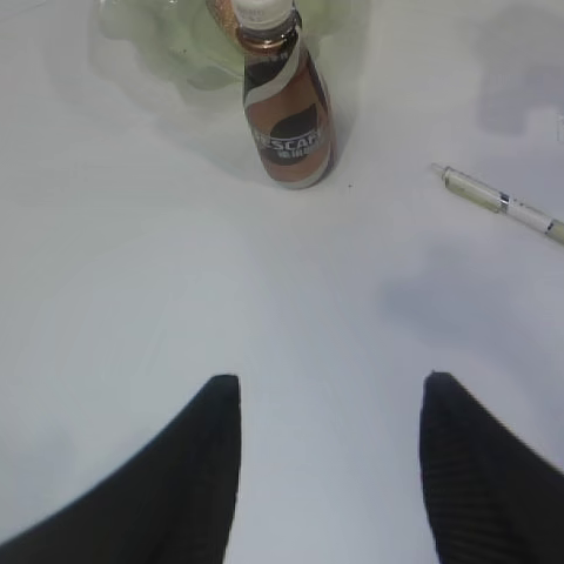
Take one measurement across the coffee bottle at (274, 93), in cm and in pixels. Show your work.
Real size ~ 5.1 cm
Edges: (244, 98), (324, 85)
Size in pixels = sqrt((324 - 244)**2 + (98 - 85)**2) = 81 px
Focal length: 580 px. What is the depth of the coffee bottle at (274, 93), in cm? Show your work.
Distance from the camera = focal length * real size / size in pixels = 580 * 5.1 / 81 = 36.5 cm
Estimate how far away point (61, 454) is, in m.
0.382
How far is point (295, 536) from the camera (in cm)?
34.8
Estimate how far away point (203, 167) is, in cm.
45.9
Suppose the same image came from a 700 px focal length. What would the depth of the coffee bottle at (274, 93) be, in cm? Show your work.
Distance from the camera = focal length * real size / size in pixels = 700 * 5.1 / 81 = 44.1 cm
